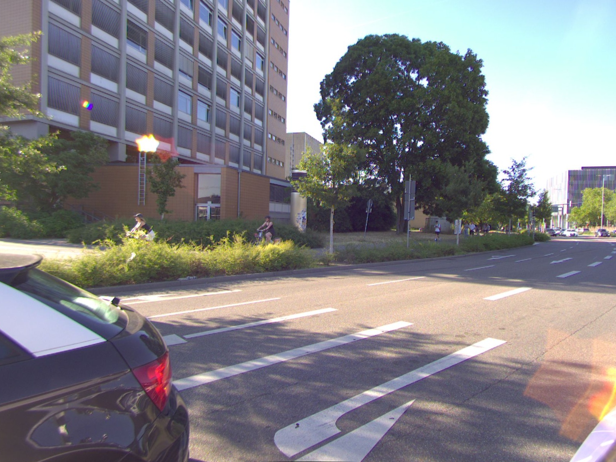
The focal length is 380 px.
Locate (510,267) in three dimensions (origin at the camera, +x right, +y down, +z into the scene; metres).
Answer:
(7.87, 1.36, 14.81)

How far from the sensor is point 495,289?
30.7ft

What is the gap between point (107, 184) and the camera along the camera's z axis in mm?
28800

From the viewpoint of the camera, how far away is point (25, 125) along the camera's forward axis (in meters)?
26.2

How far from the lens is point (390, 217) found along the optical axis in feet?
153

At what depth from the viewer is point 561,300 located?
7.94 meters

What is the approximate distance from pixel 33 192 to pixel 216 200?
11.8 metres

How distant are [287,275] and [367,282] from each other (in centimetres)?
260

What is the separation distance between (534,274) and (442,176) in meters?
20.8

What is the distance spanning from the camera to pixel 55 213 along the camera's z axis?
2353cm

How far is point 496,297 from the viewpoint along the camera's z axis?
8.31 metres

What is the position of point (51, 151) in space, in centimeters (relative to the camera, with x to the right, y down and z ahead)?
(-1641, -493, 2454)

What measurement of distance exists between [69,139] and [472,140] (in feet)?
97.5

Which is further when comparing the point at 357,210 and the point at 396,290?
the point at 357,210

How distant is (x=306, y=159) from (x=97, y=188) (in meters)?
17.0

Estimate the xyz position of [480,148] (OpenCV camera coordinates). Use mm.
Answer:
(14602, -6699, 32237)

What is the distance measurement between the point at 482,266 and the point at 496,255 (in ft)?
22.8

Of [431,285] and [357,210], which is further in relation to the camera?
[357,210]

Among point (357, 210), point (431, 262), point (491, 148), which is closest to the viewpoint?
point (431, 262)

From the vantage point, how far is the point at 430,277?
37.7 feet

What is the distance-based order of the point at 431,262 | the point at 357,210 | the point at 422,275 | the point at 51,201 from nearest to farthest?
the point at 422,275, the point at 431,262, the point at 51,201, the point at 357,210

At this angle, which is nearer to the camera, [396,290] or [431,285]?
[396,290]

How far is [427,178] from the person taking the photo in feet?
101
